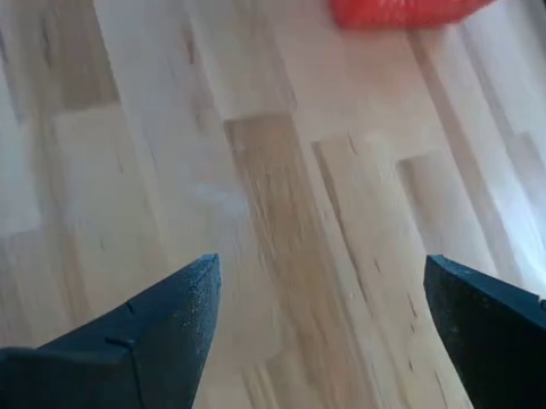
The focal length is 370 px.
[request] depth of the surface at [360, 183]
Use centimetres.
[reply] 20.2 centimetres
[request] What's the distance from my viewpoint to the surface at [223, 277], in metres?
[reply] 0.174 metres
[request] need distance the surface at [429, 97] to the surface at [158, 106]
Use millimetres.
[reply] 162 millimetres
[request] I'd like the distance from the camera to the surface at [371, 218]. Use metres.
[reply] 0.200 metres
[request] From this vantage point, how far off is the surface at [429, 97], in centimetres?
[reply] 22.8 centimetres
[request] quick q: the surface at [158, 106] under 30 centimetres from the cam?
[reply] yes
